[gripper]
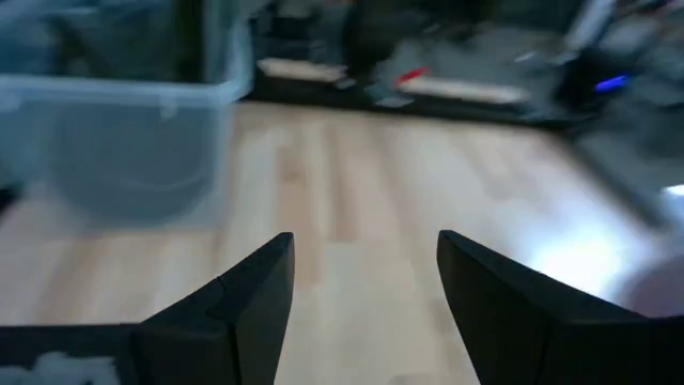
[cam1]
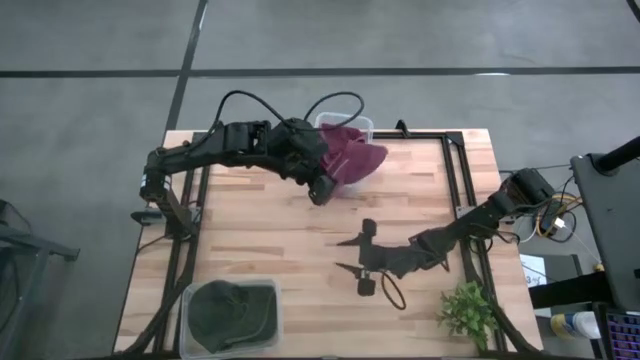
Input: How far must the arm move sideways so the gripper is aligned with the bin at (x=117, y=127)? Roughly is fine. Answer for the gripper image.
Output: left by 17cm
